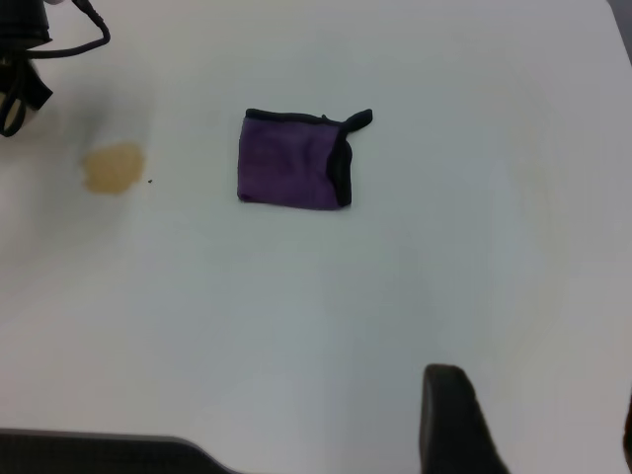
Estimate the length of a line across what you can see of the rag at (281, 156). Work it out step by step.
Real size ≈ 11.4 cm
Opposite edges: (238, 155), (350, 159)
Apparent size = √((350 - 238)² + (159 - 155)²) = 112 px
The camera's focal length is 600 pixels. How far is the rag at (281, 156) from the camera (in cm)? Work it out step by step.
Distance = focal length · real size / apparent size = 600 · 11.4 / 112 = 61.1 cm
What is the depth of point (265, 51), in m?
0.694
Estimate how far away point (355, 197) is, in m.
0.592
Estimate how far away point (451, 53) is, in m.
0.698
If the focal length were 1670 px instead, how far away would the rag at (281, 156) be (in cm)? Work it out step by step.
Distance = focal length · real size / apparent size = 1670 · 11.4 / 112 = 170.0 cm
